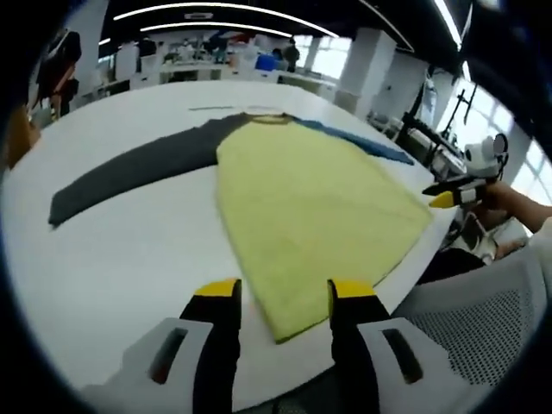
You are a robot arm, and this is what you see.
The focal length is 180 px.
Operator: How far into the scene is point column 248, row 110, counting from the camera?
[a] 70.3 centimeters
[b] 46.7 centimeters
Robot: [b]
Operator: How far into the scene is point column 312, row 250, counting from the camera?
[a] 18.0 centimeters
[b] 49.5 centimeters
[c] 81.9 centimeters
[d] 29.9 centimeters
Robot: [a]
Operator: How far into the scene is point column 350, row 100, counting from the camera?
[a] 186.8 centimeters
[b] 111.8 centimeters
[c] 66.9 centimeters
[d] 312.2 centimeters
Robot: [d]
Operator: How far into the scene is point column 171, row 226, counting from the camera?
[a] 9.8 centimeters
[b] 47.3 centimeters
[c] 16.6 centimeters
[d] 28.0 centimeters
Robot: [c]
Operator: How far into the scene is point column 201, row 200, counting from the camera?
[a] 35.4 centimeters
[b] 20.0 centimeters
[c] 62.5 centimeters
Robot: [b]
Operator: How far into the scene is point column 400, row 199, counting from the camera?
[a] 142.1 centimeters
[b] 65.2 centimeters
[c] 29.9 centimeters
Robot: [c]
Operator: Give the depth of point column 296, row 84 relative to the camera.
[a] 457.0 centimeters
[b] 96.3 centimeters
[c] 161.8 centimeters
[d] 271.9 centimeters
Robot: [d]
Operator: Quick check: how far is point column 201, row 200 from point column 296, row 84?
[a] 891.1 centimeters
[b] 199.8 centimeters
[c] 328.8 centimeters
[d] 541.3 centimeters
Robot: [c]
